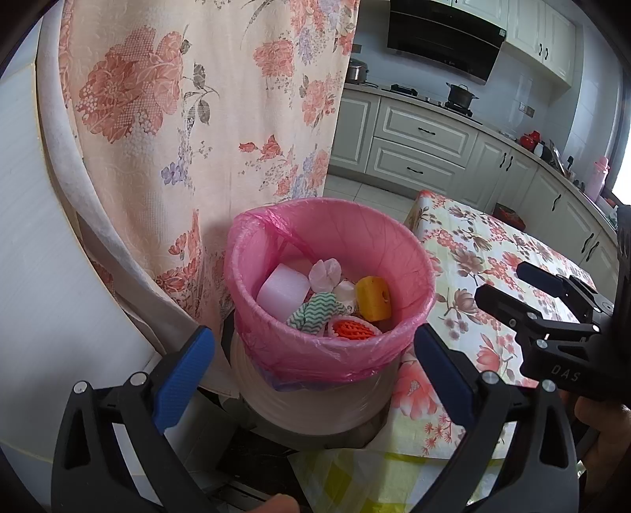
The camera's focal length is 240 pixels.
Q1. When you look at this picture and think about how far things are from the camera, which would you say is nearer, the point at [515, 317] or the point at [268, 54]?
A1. The point at [515, 317]

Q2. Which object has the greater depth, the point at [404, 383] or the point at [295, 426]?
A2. The point at [295, 426]

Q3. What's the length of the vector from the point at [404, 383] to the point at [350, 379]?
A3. 2.6 inches

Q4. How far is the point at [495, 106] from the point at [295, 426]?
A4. 98.0 inches

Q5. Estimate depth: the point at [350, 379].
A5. 9.7 inches

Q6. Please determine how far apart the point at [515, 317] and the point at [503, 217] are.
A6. 70.4 inches

